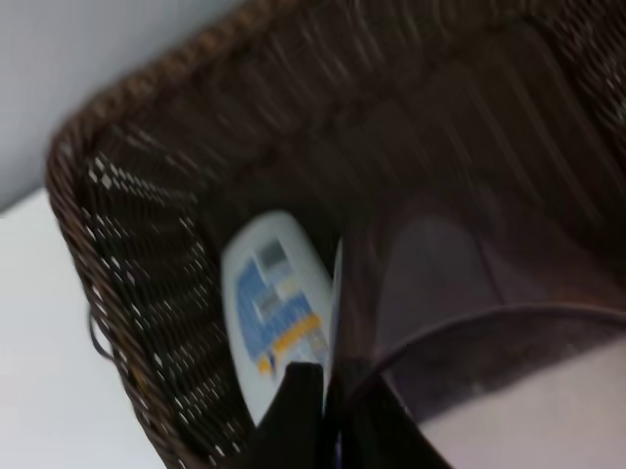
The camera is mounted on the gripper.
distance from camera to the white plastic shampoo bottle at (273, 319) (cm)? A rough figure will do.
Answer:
27 centimeters or so.
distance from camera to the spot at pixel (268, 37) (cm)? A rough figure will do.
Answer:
28 centimeters or so.
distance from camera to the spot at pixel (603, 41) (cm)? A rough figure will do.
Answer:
30 centimeters or so.
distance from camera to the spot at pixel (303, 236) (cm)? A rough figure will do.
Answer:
32 centimeters or so.
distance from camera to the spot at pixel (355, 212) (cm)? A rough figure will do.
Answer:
34 centimeters or so.
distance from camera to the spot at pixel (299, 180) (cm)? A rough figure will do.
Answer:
35 centimeters or so.
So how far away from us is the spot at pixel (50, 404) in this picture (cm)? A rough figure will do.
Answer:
39 centimeters from the camera.
